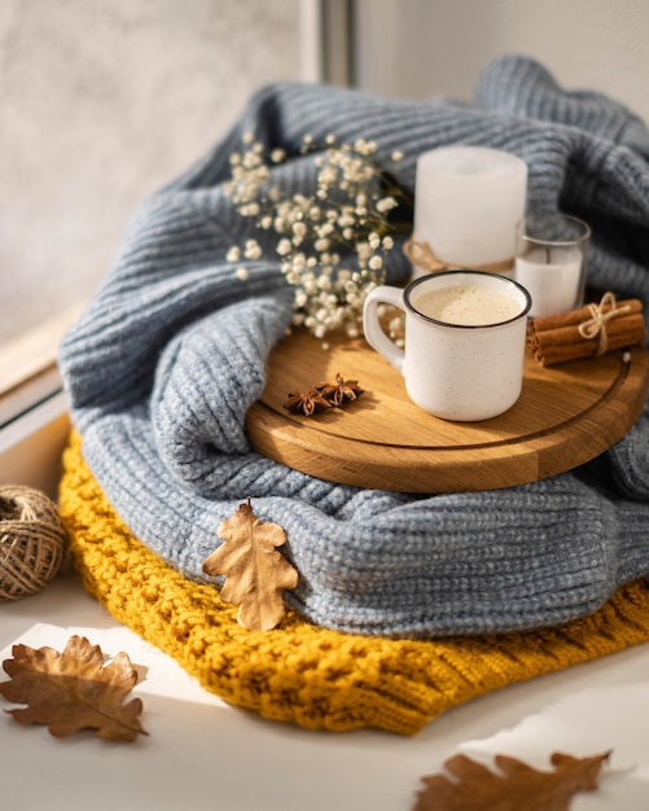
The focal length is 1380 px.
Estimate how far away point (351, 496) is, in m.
0.836
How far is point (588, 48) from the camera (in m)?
1.131
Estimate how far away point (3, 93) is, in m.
1.073
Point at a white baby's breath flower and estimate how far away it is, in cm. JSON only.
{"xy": [319, 228], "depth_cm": 96.6}
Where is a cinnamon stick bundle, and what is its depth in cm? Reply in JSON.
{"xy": [586, 331], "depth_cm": 90.6}
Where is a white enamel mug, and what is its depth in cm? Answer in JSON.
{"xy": [456, 341], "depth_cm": 82.5}
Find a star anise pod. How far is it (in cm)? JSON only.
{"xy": [340, 390], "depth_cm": 87.8}
